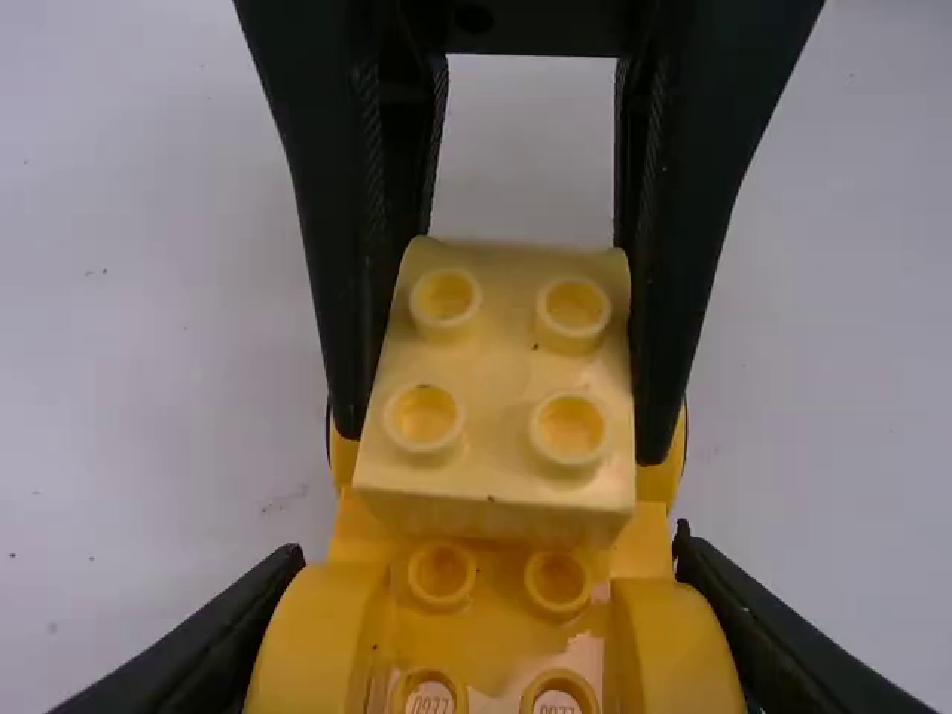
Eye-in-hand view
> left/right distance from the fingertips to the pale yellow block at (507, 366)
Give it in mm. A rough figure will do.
2 millimeters right.
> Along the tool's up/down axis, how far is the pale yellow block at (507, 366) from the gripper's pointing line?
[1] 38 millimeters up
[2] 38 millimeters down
1
